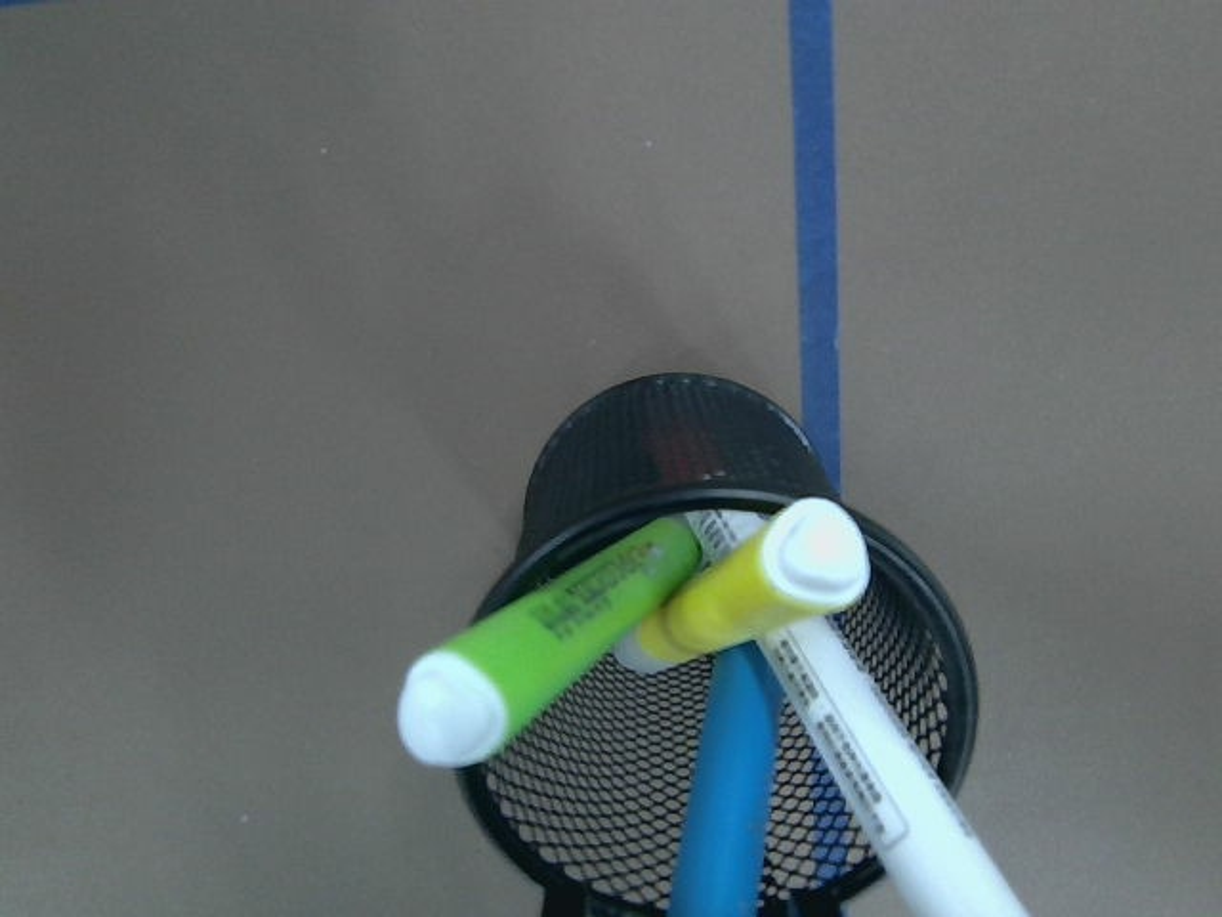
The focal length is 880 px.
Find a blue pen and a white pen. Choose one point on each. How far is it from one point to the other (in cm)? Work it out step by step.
Blue pen: at (726, 774), depth ≈ 15.4 cm
White pen: at (877, 793), depth ≈ 14.3 cm
Offset across the image ≈ 2.3 cm
Depth offset = 15.4 - 14.3 = 1.1 cm
Distance = √(offset across the image² + depth offset²) = √(2.3² + 1.1²) = 2.5 cm
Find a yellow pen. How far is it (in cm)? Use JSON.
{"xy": [757, 583], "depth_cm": 12.5}
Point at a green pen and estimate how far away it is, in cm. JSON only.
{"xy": [554, 642], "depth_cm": 12.9}
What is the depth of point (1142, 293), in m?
0.221
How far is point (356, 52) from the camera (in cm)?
20.5
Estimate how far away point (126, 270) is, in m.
0.219
